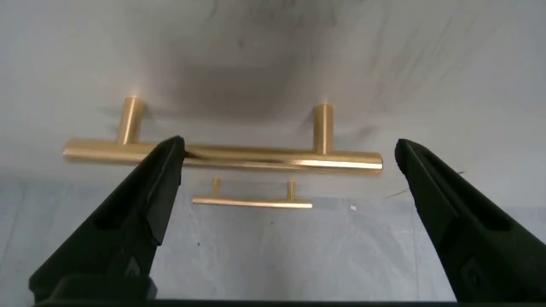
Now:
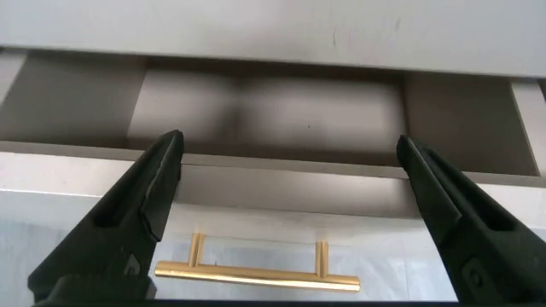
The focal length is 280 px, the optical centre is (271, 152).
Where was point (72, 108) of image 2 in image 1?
out of view
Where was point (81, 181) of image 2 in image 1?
out of view
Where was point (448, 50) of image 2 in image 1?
out of view
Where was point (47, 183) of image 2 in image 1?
out of view
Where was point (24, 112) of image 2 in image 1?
out of view
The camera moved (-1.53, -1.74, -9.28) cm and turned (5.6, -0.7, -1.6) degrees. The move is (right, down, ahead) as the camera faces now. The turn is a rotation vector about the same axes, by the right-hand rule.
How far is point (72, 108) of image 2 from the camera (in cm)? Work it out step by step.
In image 1: out of view, so can't triangulate
Depth by eye ≈ 21.2 cm
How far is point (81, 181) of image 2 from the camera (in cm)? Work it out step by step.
In image 1: out of view, so can't triangulate
Depth by eye ≈ 11.9 cm
